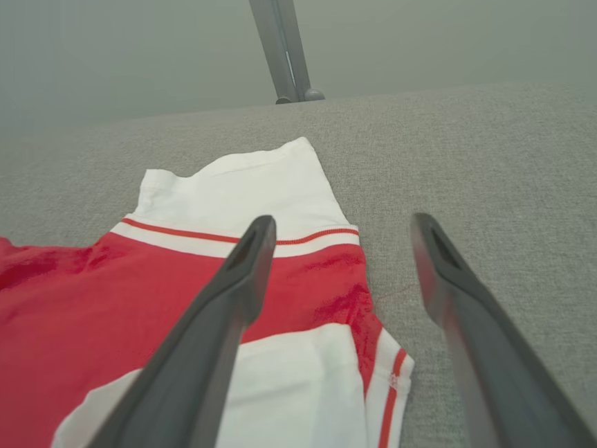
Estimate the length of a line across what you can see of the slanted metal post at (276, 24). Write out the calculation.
True size ≈ 6.7 cm
Edge pixels: (257, 30), (296, 19)
Size in pixels = √((296 - 257)² + (30 - 19)²) = 41 px
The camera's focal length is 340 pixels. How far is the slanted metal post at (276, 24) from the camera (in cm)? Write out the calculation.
Distance from the camera = focal length · true size / size in pixels = 340 · 6.7 / 41 = 55.6 cm
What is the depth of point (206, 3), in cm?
52.4
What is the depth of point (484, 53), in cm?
53.8
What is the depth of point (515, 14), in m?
0.492
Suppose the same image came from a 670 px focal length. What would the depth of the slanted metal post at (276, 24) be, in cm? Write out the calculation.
Distance from the camera = focal length · true size / size in pixels = 670 · 6.7 / 41 = 109.5 cm
